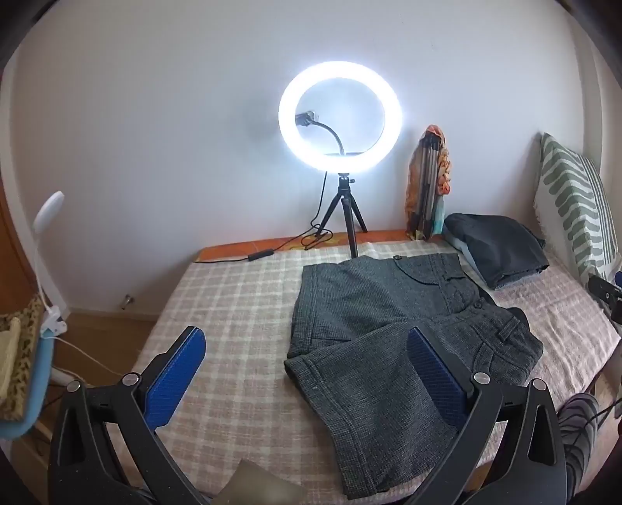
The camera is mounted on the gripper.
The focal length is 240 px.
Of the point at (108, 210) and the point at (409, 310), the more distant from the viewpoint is the point at (108, 210).
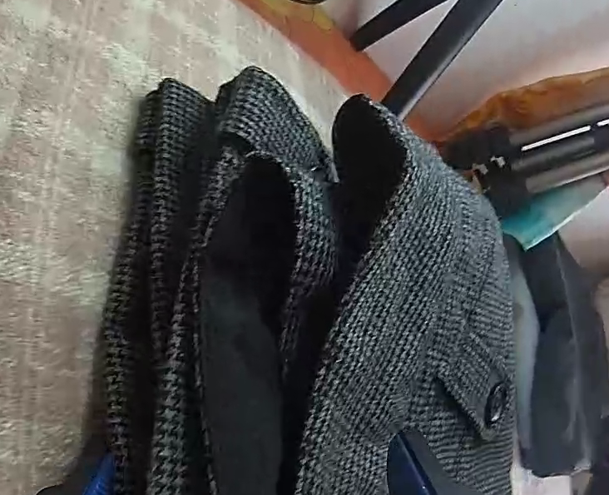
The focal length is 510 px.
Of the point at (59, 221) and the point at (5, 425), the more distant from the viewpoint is the point at (59, 221).
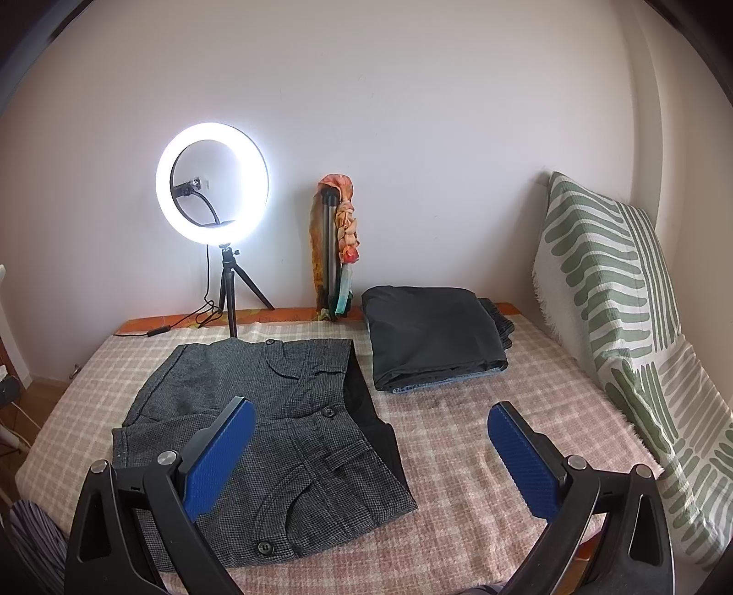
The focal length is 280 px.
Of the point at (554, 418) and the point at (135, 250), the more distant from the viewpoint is the point at (135, 250).
